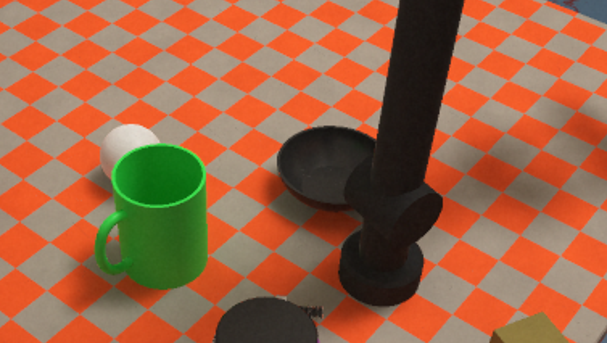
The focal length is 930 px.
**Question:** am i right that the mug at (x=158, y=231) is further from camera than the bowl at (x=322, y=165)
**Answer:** No.

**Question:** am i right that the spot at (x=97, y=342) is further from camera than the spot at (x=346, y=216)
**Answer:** No.

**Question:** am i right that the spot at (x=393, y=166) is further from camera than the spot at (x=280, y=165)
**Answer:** No.

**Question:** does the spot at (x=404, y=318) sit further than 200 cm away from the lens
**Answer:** No.

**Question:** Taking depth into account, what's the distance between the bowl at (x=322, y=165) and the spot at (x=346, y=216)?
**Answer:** 7.7 cm.

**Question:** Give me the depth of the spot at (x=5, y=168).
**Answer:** 100.0 cm.

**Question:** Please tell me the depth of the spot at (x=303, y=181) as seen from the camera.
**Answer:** 100.5 cm.

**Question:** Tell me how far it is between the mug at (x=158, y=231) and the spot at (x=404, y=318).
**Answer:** 24.8 cm.

